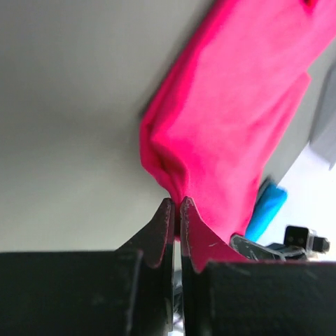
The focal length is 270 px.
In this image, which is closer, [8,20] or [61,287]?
[61,287]

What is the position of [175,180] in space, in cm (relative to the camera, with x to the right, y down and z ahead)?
(0.4, 0.8, 16.1)

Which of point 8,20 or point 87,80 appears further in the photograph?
point 87,80

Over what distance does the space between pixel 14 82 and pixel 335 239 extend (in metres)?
0.849

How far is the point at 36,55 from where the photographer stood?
10.6 cm

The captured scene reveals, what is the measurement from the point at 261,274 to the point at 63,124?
0.122 metres

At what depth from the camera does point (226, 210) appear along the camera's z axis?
0.928 feet

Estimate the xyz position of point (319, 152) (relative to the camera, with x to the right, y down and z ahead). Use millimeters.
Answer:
(440, -46, 777)

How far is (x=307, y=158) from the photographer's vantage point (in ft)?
2.649

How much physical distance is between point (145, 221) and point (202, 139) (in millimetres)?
99

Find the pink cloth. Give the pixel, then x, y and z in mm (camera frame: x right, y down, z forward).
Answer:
(228,119), at (51, -41, 230)

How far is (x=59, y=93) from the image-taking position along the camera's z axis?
0.122 meters

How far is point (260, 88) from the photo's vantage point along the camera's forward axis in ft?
0.794

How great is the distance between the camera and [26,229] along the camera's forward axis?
0.500ft

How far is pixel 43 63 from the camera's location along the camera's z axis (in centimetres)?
10.9

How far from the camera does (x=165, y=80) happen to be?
168mm

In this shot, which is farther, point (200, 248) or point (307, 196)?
point (307, 196)

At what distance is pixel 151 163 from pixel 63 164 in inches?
2.02
